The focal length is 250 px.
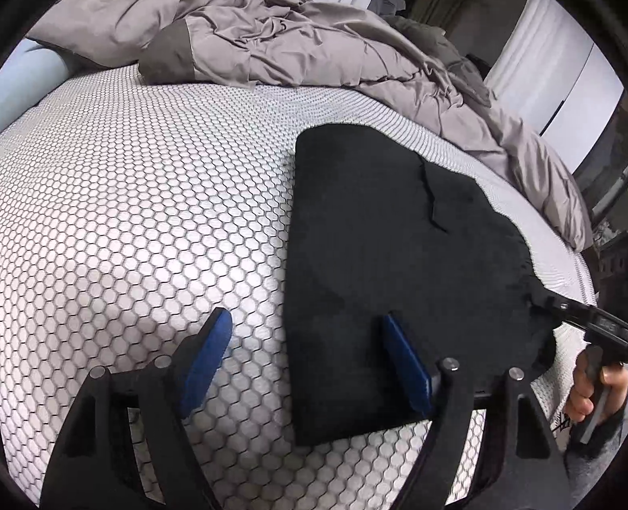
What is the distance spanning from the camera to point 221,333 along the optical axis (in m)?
0.099

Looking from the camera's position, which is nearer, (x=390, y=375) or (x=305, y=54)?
(x=390, y=375)

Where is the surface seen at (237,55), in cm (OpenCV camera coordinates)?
(-12.9, -34.4, 31.1)

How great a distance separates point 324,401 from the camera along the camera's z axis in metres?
0.097

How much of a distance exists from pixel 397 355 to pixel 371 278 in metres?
0.053

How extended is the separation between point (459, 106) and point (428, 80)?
0.347ft

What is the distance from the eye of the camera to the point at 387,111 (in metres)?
0.470

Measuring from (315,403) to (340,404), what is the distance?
1.1cm

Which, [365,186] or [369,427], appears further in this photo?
[365,186]

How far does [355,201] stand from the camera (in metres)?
0.166

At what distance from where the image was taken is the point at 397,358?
9.5 centimetres

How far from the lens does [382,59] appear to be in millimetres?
445

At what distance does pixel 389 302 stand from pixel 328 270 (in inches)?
1.51

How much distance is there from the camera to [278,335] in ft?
0.430

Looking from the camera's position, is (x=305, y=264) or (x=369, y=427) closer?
(x=369, y=427)

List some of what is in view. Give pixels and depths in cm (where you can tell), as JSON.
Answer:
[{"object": "honeycomb-patterned mattress", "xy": [132, 196]}, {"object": "crumpled grey duvet", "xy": [313, 47], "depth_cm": 39.9}]

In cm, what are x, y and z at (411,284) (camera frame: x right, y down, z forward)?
(6.0, 1.8, 14.3)

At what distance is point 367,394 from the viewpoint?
97 millimetres
